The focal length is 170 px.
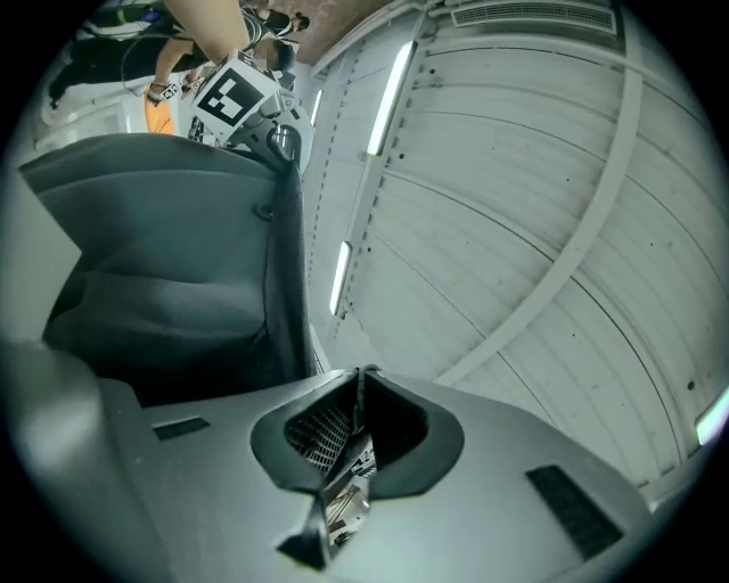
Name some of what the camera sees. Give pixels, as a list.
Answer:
- white panelled ceiling (535, 195)

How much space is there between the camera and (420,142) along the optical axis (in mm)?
1336

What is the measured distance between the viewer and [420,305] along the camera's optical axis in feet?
5.478

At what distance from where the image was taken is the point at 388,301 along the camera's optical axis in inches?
80.83

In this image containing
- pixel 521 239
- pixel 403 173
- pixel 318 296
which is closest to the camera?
pixel 521 239

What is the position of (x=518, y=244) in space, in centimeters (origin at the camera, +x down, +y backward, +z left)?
(-28.5, -89.6, -102.8)

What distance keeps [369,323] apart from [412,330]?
2.585 ft

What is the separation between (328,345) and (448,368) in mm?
2851

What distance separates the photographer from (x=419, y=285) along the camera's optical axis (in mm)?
1653

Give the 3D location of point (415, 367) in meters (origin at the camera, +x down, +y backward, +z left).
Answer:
(0.915, -1.804, -0.577)

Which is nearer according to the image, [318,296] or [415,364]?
[415,364]

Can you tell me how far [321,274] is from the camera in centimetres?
370.8

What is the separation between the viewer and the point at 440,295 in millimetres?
1472

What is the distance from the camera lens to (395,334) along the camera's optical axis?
2.012 m

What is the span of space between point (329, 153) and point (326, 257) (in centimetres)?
211.1

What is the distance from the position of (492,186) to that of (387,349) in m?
2.054

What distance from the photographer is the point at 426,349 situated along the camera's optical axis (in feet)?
5.447

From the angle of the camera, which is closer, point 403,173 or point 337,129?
point 403,173
